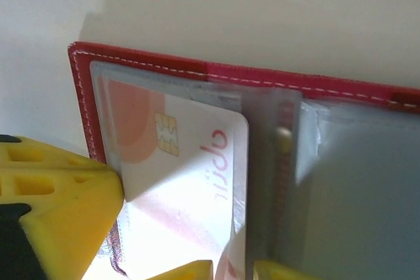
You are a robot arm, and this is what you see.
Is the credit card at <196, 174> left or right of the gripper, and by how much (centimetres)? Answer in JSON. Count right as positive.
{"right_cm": -1.1}

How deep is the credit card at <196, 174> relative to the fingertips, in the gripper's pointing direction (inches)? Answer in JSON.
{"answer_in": 0.5}

